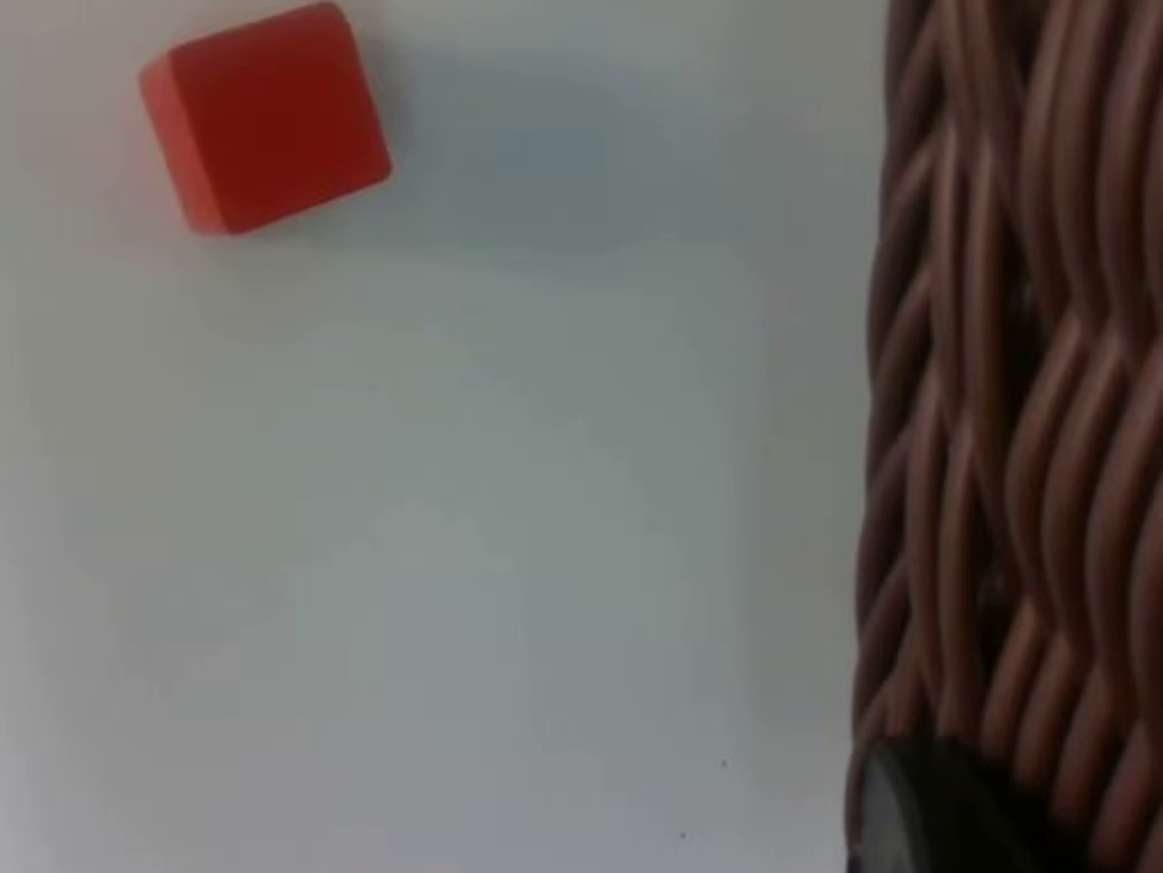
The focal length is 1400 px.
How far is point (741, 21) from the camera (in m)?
0.281
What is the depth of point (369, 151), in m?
0.225
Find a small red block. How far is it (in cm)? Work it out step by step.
Pixel: (263, 115)
Endpoints: (165, 153), (368, 90)
Apparent span = √((368 − 165)² + (153 − 90)²) = 213 px
Real span ≈ 3.5 cm
Distance from the camera = focal length × real span / apparent span = 1400 × 3.5 / 213 = 23.0 cm
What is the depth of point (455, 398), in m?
0.269
